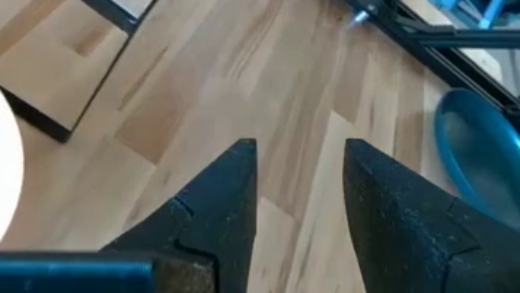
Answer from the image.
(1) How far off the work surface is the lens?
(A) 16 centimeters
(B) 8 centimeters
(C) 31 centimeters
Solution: C
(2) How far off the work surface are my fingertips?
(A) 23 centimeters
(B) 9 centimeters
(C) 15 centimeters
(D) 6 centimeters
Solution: A
